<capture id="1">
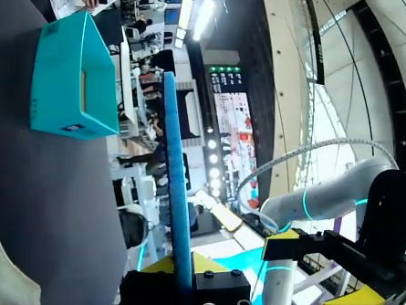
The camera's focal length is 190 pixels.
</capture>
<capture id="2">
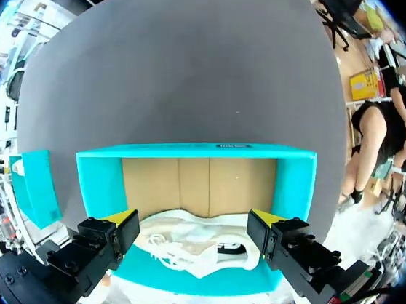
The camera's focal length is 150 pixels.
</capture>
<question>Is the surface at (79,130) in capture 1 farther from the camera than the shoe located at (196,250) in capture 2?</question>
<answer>Yes</answer>
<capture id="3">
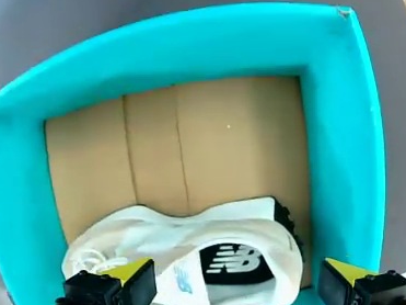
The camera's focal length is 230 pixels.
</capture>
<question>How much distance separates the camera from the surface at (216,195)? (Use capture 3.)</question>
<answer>Approx. 0.26 metres</answer>
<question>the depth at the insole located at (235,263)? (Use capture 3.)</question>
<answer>Approx. 0.21 metres</answer>
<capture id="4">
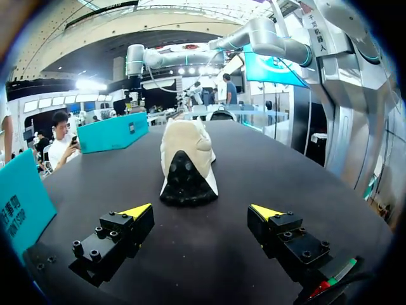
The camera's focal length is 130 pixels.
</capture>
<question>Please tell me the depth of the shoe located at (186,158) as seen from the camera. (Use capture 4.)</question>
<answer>Approx. 0.17 metres</answer>
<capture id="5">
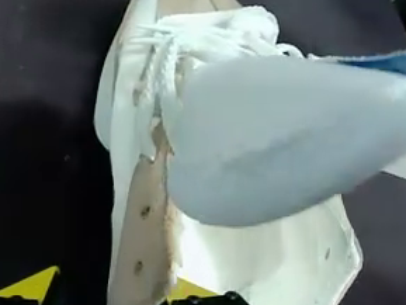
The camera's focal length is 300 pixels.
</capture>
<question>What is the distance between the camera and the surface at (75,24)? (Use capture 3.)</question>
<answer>Approx. 0.29 metres</answer>
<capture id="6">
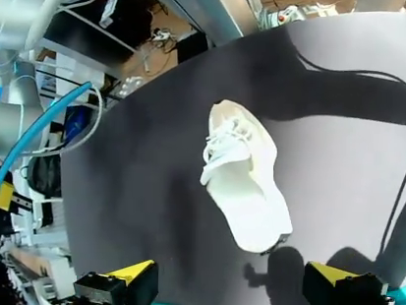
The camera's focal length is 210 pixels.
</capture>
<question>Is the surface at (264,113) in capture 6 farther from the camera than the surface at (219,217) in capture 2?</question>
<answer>Yes</answer>
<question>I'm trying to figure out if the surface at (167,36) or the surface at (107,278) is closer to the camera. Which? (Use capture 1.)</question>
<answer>The surface at (107,278)</answer>
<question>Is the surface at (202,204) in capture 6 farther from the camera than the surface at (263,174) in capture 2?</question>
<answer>Yes</answer>
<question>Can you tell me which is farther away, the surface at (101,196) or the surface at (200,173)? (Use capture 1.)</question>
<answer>The surface at (200,173)</answer>
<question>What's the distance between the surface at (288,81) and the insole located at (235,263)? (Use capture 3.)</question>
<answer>Approx. 0.21 metres</answer>
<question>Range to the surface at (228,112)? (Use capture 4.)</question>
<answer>Approx. 1.75 metres</answer>
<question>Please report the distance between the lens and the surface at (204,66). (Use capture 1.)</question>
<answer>Approx. 6.54 metres</answer>
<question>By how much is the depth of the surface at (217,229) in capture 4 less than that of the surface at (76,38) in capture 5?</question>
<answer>0.04 metres</answer>
